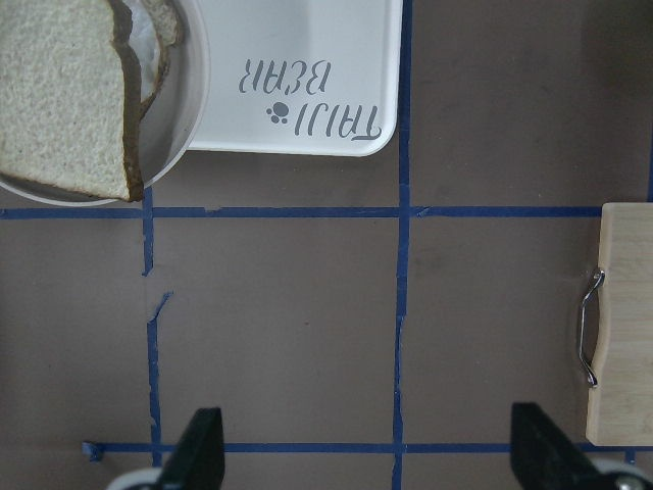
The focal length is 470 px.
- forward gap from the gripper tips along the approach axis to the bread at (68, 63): 138 mm
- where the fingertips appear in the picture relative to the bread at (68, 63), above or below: below
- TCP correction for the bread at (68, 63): 167 mm left, then 151 mm up
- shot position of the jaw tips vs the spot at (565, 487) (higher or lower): higher
